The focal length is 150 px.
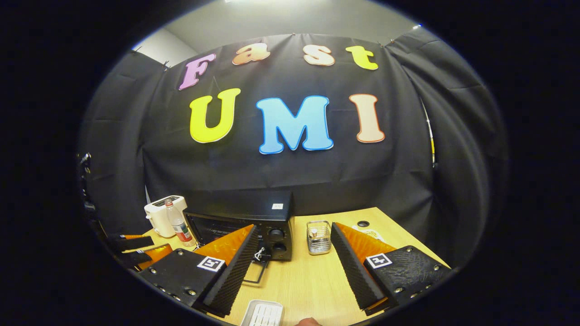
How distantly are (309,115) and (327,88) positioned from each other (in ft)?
0.640

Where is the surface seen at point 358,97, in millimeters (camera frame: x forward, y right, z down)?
(586, 329, -382)

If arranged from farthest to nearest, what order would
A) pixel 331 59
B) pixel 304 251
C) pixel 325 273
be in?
1. pixel 331 59
2. pixel 304 251
3. pixel 325 273

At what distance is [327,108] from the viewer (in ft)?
1.962

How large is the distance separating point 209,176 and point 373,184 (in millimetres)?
816

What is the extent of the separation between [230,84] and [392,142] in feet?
2.953

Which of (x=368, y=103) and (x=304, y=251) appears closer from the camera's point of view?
(x=304, y=251)

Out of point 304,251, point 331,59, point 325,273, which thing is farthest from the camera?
point 331,59

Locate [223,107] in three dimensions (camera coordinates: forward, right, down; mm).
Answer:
(610, -338, -326)

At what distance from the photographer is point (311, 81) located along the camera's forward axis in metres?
0.588

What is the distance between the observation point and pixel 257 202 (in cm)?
43.2

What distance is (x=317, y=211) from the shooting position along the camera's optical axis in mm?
646

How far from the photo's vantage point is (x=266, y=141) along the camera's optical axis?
62.0 centimetres

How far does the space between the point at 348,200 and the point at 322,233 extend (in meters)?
0.284

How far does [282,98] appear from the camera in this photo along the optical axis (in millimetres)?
600

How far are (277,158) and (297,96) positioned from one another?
0.337m

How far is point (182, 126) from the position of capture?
0.618 m

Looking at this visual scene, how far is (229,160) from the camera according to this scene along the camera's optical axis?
641 mm

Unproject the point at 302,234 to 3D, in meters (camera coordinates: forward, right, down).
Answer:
(0.498, 0.043, 0.299)

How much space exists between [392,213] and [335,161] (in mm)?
477

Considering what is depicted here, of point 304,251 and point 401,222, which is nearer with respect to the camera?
point 304,251

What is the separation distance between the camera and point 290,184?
639mm
